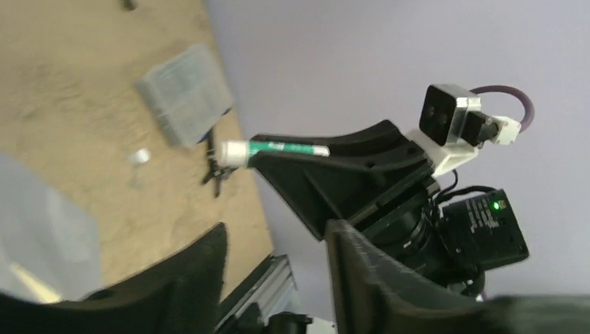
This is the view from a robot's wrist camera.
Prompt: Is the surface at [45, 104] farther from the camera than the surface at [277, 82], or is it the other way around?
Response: surface at [277, 82]

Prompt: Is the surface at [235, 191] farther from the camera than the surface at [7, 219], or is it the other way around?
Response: surface at [235, 191]

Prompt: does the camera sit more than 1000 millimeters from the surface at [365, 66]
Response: no

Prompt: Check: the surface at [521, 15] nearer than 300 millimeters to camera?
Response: no

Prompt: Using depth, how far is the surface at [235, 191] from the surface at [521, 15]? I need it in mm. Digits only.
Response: 659

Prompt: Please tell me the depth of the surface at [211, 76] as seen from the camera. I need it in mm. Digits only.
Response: 679

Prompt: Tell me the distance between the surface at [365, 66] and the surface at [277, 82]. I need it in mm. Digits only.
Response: 209

